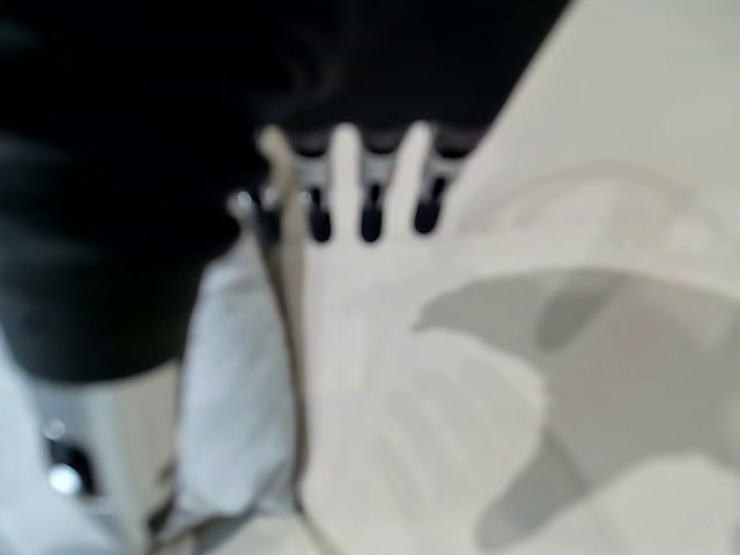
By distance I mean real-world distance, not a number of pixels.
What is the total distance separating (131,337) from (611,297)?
199 mm

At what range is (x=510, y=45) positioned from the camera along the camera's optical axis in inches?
2.51

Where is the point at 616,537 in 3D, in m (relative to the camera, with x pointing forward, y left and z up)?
(0.154, -0.112, -0.103)

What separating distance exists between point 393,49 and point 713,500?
199mm

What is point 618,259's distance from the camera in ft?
0.589

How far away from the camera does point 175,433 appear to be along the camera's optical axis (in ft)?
0.264

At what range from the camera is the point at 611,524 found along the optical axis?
6.16 inches

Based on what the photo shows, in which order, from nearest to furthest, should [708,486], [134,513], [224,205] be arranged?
[224,205] < [134,513] < [708,486]

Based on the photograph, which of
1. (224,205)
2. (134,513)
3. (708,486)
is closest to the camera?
(224,205)

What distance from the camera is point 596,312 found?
180 mm

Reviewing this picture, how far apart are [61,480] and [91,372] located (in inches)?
1.22

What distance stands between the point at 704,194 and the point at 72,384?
0.242 m

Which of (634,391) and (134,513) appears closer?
(134,513)

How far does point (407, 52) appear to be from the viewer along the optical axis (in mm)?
63

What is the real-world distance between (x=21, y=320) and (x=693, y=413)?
22.1 cm

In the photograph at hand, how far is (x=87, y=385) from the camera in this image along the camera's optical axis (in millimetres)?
64

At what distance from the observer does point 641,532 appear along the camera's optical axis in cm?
15.0

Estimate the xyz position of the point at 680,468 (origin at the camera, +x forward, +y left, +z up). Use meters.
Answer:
(0.149, -0.135, -0.072)

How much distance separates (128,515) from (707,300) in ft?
0.732

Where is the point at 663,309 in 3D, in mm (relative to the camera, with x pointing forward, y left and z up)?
(165, -140, -6)

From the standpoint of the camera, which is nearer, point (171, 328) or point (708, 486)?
point (171, 328)

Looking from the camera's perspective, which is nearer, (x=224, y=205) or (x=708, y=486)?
(x=224, y=205)

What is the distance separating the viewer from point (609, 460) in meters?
0.163
